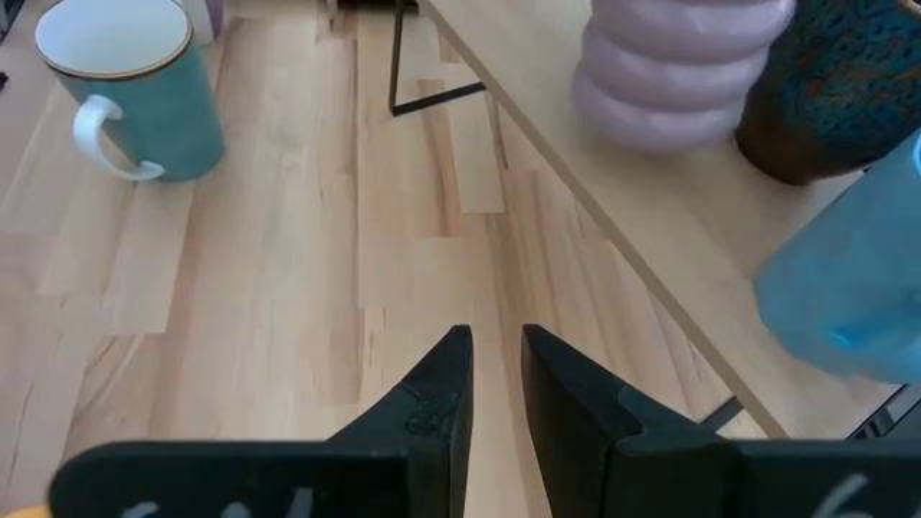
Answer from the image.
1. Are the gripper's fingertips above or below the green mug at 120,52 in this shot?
below
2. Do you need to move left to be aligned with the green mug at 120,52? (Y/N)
Y
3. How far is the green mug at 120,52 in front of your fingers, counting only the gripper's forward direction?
24.0 centimetres
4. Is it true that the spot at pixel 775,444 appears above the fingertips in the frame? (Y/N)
N
